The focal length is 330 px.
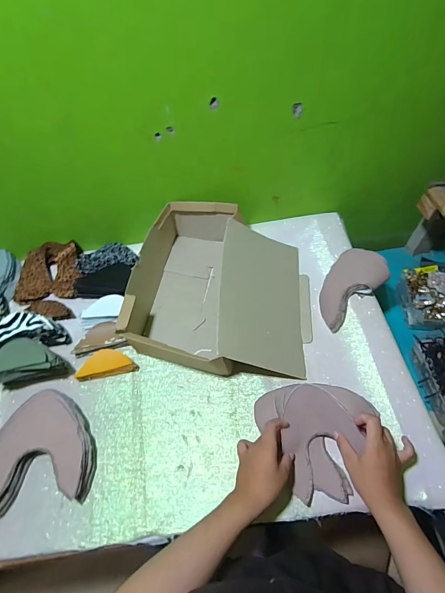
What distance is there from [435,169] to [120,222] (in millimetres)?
757

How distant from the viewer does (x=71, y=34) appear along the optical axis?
453 millimetres

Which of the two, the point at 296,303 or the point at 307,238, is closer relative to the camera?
the point at 296,303

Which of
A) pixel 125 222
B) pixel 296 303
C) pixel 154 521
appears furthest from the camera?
pixel 125 222

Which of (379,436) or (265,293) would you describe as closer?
(379,436)

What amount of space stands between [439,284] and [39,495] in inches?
35.53

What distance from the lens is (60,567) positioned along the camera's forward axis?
3.638 feet

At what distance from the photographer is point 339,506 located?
1.661 ft

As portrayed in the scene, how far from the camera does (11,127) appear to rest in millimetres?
589

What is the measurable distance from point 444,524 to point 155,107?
2.858ft

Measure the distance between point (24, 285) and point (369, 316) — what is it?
0.75m

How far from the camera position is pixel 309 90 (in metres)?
0.56

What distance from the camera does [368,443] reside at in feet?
1.52

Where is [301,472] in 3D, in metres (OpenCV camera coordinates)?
(0.125, 0.279, 0.522)

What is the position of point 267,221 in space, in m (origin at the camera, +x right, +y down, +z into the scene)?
(0.109, -0.184, 0.803)

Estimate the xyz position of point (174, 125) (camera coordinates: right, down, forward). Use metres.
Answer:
(-0.085, -0.300, 0.577)

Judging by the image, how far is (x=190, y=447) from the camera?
0.57 meters

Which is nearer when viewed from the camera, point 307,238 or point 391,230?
point 307,238

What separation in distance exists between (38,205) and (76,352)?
0.33 m

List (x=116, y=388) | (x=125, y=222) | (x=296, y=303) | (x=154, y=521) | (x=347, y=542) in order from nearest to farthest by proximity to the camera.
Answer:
(x=154, y=521) → (x=116, y=388) → (x=296, y=303) → (x=125, y=222) → (x=347, y=542)

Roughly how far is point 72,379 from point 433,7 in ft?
2.83

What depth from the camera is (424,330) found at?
0.75 m

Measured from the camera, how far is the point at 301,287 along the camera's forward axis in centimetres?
71.6
